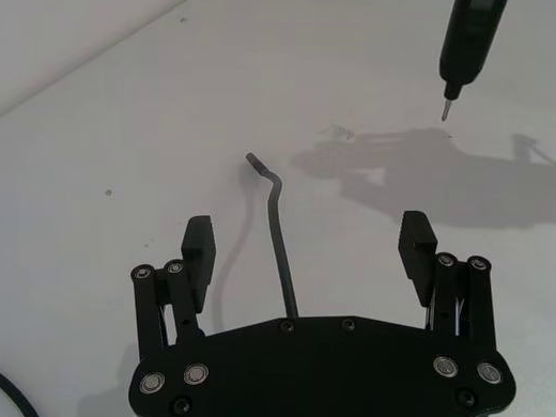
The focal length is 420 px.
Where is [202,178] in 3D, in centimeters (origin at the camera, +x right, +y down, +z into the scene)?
(-5.9, -2.4, 33.4)

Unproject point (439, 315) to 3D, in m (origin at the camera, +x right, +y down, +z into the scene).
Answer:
(0.051, 0.034, 0.131)

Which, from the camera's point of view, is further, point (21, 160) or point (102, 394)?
point (21, 160)

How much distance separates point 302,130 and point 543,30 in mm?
313

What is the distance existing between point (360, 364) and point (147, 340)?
0.07m

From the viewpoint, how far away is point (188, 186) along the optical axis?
328 millimetres

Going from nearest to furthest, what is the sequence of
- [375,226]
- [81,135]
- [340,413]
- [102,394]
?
[340,413] < [102,394] < [375,226] < [81,135]

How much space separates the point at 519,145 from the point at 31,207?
1.225ft

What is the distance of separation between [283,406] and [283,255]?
18.0cm

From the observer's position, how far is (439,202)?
11.46 inches

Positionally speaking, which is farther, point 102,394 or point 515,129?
point 515,129

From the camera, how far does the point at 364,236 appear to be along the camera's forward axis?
28.0 cm

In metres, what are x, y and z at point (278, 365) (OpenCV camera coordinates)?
(0.000, 0.038, 0.103)

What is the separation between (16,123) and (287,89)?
9.87 inches

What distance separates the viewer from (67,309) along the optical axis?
25.3 cm

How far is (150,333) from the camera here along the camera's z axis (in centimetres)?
13.0

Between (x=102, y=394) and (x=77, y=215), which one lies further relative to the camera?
(x=77, y=215)

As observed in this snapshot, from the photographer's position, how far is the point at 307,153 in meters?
0.34

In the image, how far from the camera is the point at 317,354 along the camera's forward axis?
105 mm

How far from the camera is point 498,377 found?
0.10 meters

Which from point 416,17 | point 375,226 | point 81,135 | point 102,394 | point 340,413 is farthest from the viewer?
point 416,17

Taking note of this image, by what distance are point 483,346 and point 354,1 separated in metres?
0.54

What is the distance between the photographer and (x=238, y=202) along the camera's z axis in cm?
31.2
